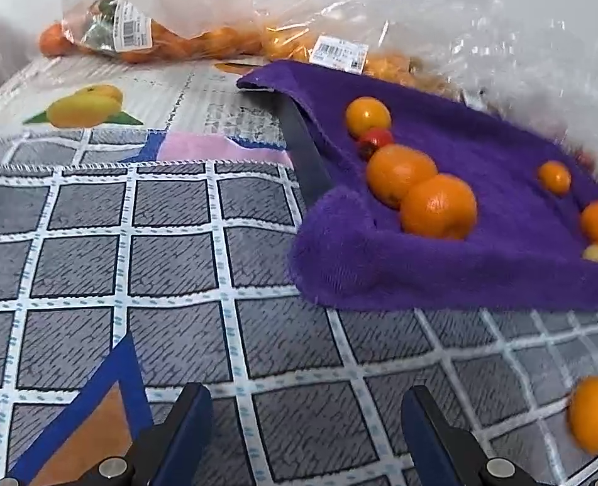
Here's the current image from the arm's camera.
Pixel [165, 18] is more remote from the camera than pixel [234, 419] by 17.1 cm.
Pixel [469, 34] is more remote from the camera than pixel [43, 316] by 25.9 cm.
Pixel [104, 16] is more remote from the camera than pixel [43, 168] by 9.3 cm.
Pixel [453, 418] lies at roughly 13.0 cm from the camera.
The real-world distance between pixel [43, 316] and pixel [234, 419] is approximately 8.3 cm.
